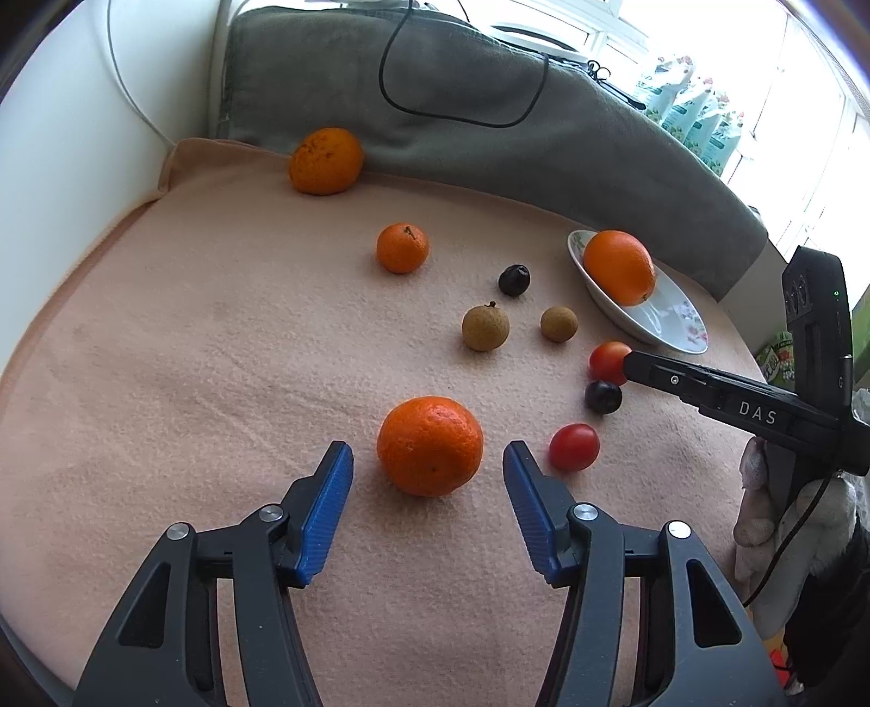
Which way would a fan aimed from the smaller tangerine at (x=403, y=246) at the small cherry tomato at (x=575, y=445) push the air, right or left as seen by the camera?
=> right
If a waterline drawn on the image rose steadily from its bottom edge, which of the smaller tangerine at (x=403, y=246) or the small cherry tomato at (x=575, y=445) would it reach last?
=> the smaller tangerine
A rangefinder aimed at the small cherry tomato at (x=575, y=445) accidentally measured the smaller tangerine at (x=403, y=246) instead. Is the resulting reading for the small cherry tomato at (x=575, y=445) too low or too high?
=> too high
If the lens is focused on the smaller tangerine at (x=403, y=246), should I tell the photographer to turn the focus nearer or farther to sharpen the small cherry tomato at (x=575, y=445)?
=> nearer
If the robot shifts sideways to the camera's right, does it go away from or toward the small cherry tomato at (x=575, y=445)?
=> toward
